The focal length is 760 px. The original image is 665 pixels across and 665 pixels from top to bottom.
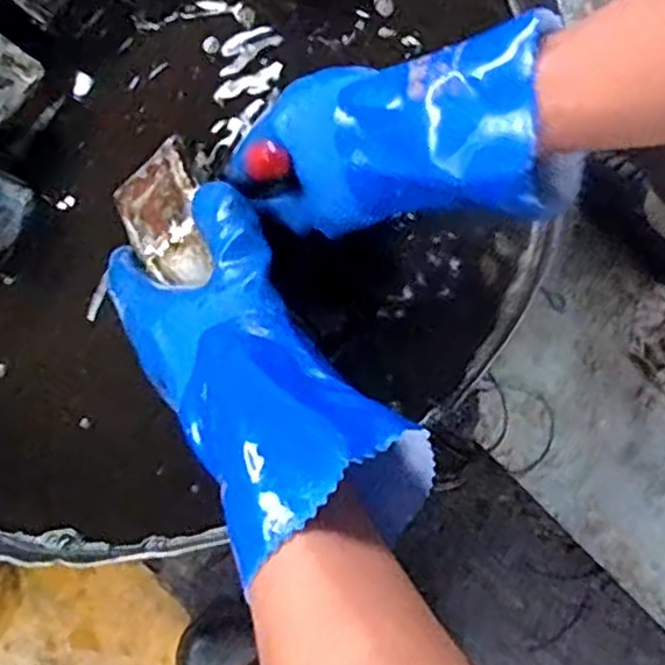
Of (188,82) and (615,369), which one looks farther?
(615,369)

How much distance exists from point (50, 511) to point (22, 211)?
0.233 m

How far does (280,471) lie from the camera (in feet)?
1.109

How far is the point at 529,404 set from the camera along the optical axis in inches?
31.55

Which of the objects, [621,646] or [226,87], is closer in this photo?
[226,87]

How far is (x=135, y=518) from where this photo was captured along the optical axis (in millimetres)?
616

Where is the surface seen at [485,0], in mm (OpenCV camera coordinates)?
(112, -244, 537)

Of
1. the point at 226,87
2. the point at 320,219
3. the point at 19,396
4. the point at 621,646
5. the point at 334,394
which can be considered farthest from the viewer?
the point at 621,646

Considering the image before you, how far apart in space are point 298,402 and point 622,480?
56.1 cm

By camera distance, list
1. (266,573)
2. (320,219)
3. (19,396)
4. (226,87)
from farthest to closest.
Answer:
(19,396) → (226,87) → (320,219) → (266,573)

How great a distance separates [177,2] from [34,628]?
2.108ft

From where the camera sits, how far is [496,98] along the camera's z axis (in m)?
0.351

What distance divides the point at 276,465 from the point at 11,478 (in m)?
0.343

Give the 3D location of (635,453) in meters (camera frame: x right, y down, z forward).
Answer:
(0.323, 0.128, 0.790)

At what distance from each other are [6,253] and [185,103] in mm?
160

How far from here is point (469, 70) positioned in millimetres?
357

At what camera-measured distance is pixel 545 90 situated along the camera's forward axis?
0.339 m

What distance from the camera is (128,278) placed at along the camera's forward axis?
474mm

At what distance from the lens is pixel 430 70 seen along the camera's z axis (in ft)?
1.205

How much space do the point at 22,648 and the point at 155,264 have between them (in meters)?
0.562

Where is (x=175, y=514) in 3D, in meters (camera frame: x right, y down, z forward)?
(-0.120, 0.140, 0.613)

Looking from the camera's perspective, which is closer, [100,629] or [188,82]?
[188,82]

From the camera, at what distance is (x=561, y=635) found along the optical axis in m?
0.782
